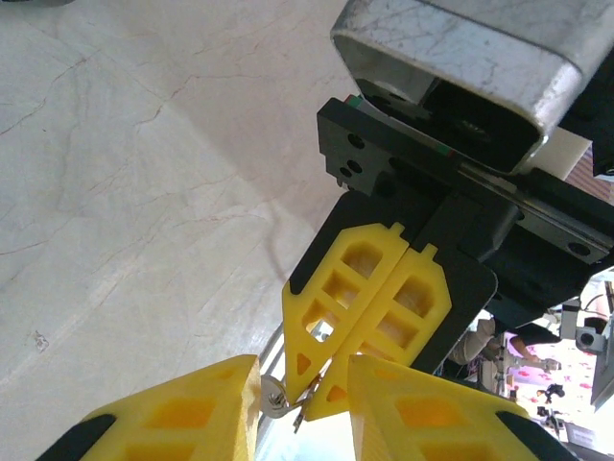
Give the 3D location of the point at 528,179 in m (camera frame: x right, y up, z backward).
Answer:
(0.068, 0.016, -0.112)

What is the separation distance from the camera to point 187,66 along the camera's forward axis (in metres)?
0.283

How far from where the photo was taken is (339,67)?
502mm

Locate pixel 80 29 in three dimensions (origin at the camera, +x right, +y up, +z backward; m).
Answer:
(-0.128, 0.117, -0.215)

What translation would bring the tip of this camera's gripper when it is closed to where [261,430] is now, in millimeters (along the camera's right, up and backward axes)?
(-39, -152, -260)

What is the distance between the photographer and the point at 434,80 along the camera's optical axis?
0.213 feet

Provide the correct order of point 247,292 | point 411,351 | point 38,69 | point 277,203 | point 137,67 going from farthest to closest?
point 277,203 → point 247,292 → point 137,67 → point 38,69 → point 411,351

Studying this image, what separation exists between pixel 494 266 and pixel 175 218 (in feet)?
0.709

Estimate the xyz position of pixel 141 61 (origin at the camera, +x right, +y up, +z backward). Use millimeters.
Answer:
(-107, 113, -249)

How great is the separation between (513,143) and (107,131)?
23.0 centimetres

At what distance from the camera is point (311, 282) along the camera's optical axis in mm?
118

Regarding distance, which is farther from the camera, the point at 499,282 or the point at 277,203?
the point at 277,203

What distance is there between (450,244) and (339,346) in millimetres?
44

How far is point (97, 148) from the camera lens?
22.5 cm

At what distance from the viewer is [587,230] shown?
0.351 ft

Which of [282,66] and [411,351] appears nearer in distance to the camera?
[411,351]

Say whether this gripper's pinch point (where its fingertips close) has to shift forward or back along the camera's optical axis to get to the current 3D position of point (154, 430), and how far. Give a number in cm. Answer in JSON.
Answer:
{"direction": "back", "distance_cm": 3.4}

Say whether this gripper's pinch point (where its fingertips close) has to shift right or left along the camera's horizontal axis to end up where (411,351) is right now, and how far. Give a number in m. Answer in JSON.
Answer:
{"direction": "right", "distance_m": 0.030}

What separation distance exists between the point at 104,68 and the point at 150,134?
0.047 m

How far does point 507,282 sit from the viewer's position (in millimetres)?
137

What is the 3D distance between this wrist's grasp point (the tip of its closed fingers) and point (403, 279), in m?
0.040

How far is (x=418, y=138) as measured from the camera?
120 mm

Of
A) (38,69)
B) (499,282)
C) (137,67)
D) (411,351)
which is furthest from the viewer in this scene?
(137,67)

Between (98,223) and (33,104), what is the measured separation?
7.1cm

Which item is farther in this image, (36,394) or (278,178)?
(278,178)

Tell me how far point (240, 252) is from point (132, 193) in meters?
0.116

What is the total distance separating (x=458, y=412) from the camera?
66 millimetres
